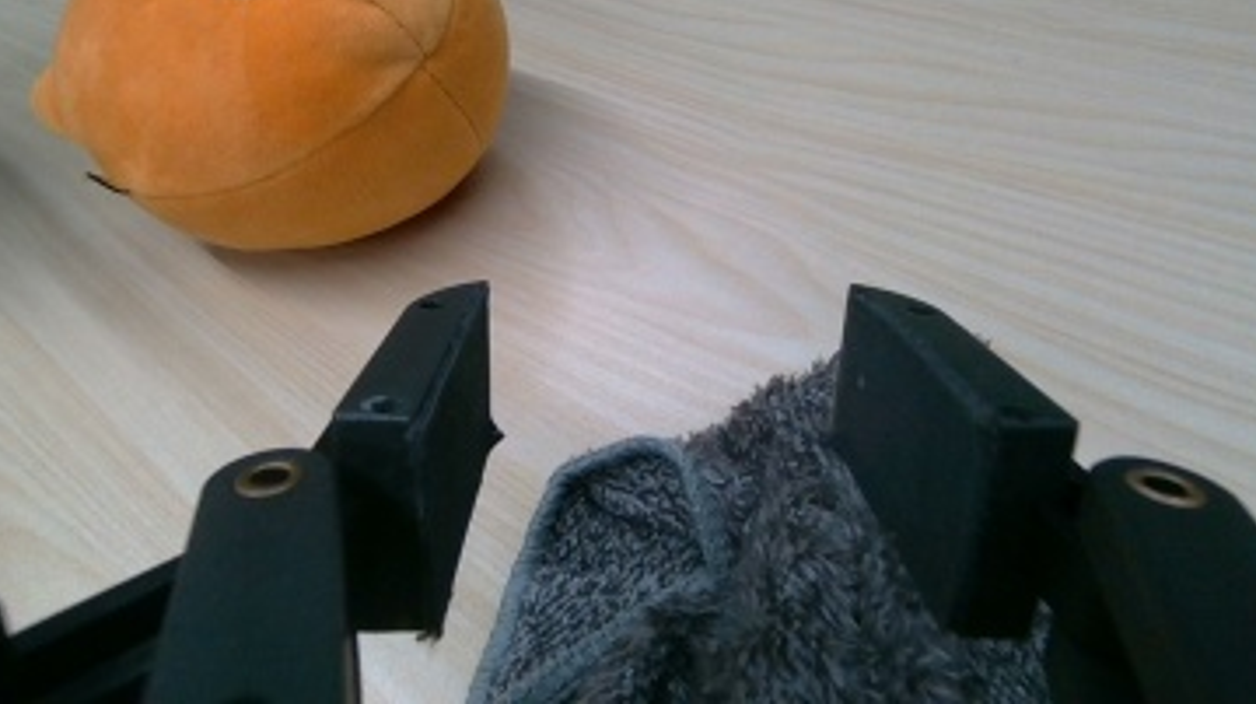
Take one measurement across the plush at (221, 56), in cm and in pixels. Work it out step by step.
Physical span: about 13.0 cm
Opposite edges: (54, 56), (505, 56)
Apparent span = 505 - 54 = 451 px
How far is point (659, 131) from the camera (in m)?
0.275
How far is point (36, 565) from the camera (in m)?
0.191
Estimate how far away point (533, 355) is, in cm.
21.4
